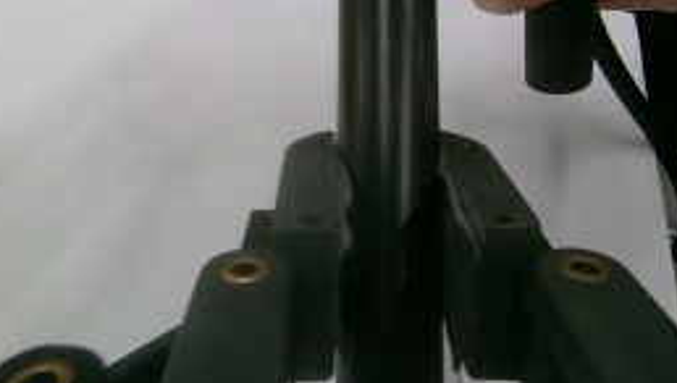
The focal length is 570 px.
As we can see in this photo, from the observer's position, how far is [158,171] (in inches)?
9.89

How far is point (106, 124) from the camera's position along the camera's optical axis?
0.27 metres

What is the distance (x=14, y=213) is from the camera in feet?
0.73

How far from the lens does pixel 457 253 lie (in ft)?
0.26

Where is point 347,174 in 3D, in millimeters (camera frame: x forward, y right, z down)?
(87, 1, -3)

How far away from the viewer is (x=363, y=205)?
8.5 centimetres

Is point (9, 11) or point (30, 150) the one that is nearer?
point (30, 150)

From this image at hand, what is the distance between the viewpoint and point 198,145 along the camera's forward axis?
268 mm

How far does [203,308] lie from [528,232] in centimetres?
4.0

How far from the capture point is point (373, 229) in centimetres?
8.5

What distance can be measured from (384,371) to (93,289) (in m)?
0.15

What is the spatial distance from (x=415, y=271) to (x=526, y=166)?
227 mm

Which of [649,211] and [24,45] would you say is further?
[24,45]

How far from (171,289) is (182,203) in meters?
0.04

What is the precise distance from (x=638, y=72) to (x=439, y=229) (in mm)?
375

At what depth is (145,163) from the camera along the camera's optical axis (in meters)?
0.25

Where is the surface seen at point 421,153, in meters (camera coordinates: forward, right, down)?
(0.085, 0.012, -0.006)

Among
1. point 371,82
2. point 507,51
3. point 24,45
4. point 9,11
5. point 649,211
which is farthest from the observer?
point 507,51

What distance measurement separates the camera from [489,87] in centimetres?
34.8

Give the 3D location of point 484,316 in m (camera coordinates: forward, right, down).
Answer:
(0.073, 0.018, 0.015)

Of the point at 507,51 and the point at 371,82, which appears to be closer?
the point at 371,82

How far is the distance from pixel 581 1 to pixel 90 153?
21.4cm

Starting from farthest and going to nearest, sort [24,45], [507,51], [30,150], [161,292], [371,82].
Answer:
1. [507,51]
2. [24,45]
3. [30,150]
4. [161,292]
5. [371,82]
